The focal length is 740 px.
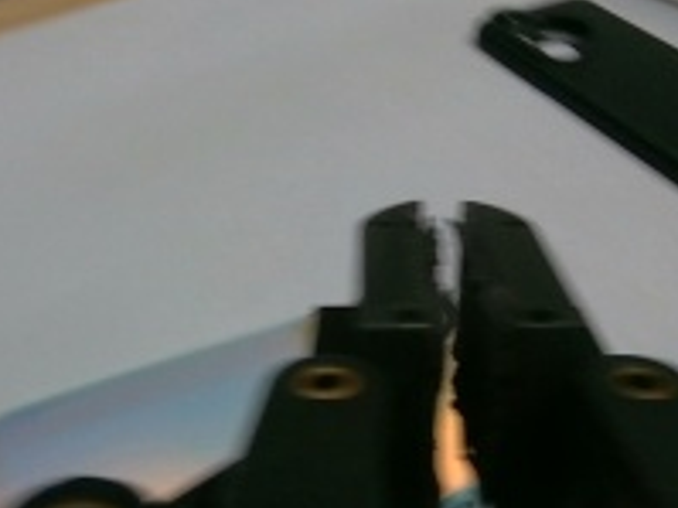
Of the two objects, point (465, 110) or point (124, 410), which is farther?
point (465, 110)

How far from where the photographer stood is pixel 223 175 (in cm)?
30.6

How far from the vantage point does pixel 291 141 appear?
0.32m

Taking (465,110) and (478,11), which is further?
(478,11)

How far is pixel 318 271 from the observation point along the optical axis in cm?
26.4

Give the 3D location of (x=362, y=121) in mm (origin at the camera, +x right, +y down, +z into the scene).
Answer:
(11, -60, 335)

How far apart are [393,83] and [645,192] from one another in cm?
13.0

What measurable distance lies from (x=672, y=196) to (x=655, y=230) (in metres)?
0.03

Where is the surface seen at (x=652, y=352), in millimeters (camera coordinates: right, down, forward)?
(101, 32, 233)

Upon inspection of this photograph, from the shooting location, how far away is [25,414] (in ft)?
0.73

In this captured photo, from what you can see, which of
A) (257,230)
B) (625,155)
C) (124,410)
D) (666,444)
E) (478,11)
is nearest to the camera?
(666,444)

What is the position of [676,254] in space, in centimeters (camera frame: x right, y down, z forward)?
(12.4, 0.0, 26.6)

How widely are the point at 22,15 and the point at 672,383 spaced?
1.554ft

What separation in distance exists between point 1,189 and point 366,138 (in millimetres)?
151

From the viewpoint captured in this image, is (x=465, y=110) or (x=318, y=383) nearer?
(x=318, y=383)

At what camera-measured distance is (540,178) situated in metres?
0.30

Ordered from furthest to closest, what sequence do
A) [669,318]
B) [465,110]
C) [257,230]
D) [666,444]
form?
[465,110]
[257,230]
[669,318]
[666,444]

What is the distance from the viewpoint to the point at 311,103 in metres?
0.34

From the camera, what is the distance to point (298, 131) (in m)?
0.33

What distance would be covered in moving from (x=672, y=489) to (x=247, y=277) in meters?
0.21

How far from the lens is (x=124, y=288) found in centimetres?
25.9

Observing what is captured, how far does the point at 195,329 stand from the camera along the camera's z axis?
24.6 cm

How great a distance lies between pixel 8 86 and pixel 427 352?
33.8cm
